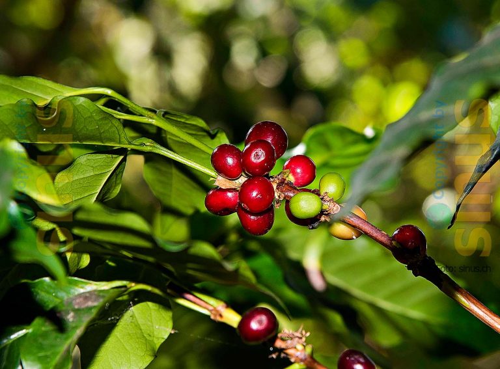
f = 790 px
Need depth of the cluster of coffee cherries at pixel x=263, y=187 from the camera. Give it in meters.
~0.280 m

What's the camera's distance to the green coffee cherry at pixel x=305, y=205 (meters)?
~0.270 m

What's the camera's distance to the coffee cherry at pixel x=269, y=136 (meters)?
~0.300 m

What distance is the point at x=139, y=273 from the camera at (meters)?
~0.314 m

